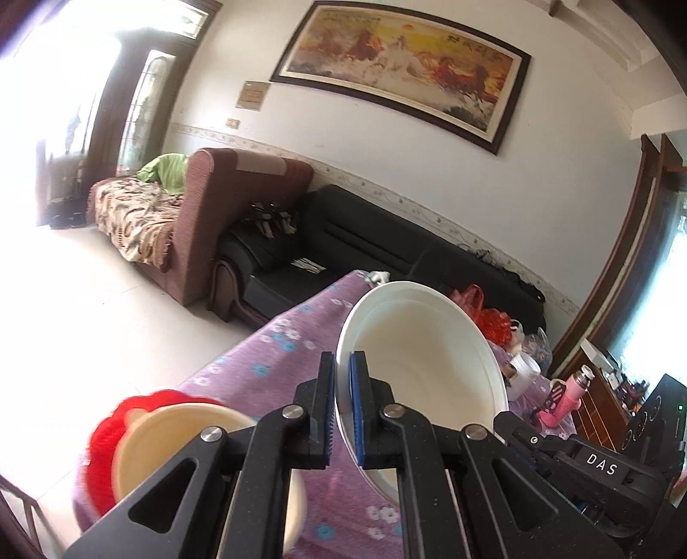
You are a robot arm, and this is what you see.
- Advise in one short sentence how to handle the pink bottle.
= Grip it gently around its body and keep it upright.
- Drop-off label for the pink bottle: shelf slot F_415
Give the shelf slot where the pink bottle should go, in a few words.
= Shelf slot F_415
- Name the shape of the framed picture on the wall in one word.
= Rectangular
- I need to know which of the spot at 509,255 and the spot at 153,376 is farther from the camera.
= spot at 509,255
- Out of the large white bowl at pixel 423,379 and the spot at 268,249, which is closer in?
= large white bowl at pixel 423,379
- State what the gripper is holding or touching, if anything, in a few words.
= A white bowl
